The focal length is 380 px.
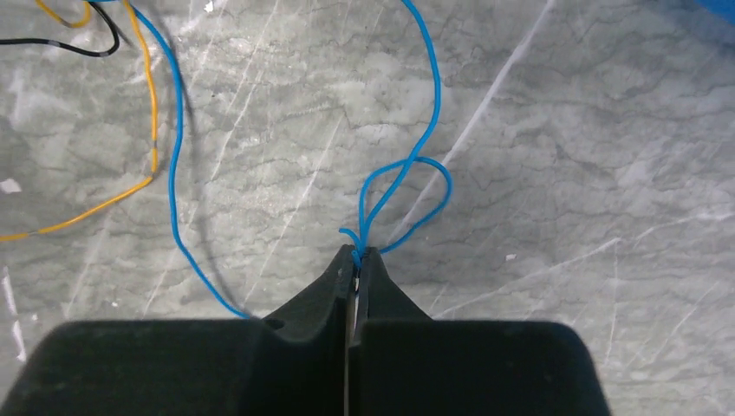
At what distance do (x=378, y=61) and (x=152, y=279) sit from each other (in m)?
0.13

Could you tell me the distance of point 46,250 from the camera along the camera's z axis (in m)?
0.15

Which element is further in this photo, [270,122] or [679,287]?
[679,287]

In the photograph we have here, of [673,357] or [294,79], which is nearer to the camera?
[294,79]

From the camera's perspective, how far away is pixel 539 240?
0.523ft

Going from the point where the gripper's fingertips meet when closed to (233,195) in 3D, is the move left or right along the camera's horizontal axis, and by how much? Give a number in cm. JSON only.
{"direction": "left", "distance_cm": 5.0}

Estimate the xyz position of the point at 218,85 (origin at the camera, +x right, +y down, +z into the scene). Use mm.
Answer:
(-56, -43, 134)

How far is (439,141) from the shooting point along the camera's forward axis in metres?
0.14

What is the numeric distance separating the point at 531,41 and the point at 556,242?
82mm

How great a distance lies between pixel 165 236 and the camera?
0.15m

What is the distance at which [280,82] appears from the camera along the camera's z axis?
0.440 ft

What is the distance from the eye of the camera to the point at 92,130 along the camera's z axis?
0.452ft

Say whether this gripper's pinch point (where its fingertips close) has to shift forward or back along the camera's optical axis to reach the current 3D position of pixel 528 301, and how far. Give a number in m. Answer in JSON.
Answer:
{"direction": "forward", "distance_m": 0.021}

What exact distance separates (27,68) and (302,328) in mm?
142

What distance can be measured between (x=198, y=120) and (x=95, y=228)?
0.06 meters

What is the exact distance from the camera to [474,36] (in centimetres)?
13.1

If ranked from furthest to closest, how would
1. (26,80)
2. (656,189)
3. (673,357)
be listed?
(673,357) → (656,189) → (26,80)

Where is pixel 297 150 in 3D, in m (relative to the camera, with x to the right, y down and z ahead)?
(-0.029, -0.021, 0.143)

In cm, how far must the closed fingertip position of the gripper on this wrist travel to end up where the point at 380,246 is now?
1.2

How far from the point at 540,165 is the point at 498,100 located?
0.103 feet

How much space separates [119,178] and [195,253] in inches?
1.60

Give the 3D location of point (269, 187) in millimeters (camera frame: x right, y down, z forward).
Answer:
(-41, -7, 148)

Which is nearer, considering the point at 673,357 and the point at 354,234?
the point at 354,234

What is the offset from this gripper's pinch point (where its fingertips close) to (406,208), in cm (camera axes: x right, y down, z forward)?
(1.9, -1.8, 0.3)

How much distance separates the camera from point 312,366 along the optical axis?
4.7 centimetres

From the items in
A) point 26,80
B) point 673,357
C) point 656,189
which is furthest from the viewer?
point 673,357

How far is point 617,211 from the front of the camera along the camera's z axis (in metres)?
0.16
